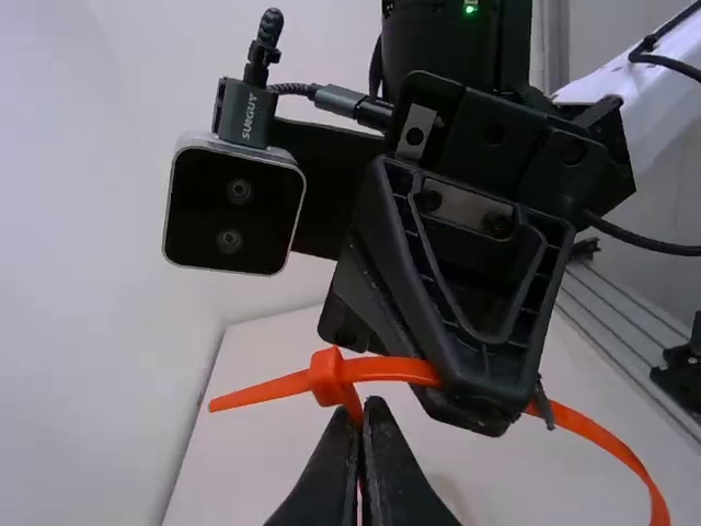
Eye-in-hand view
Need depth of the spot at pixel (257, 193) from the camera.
13.7 cm or so.
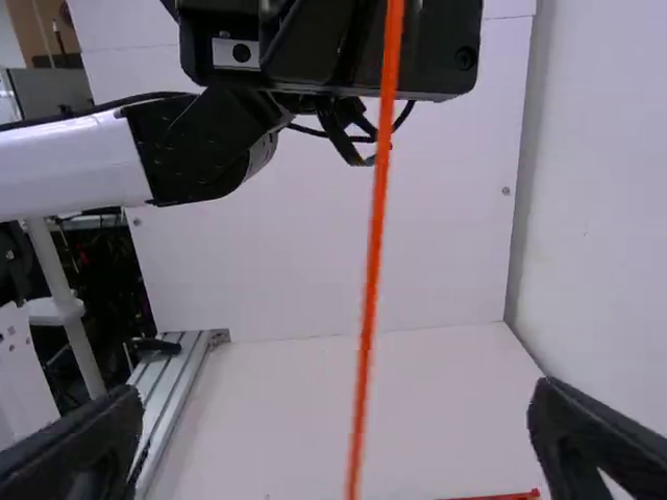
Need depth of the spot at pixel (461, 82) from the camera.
13.3 cm or so.
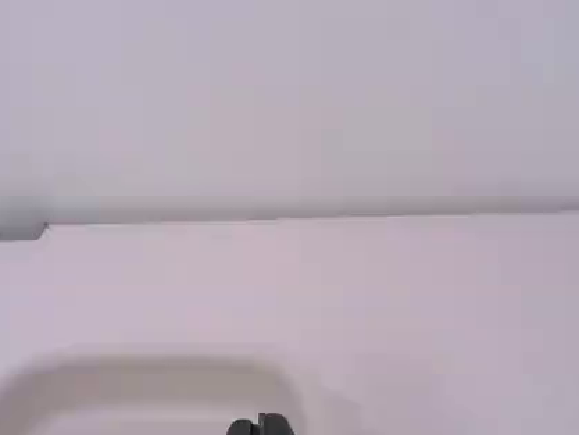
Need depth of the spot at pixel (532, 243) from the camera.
54.6 cm or so.
